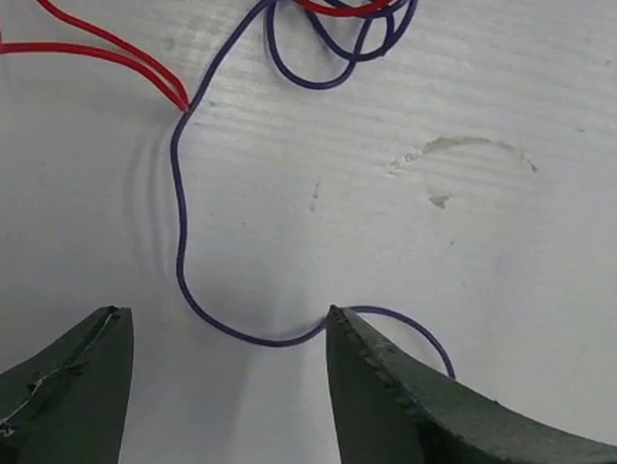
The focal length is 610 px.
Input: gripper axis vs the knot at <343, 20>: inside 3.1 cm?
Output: no
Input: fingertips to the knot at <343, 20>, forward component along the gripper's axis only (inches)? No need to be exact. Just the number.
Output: 3
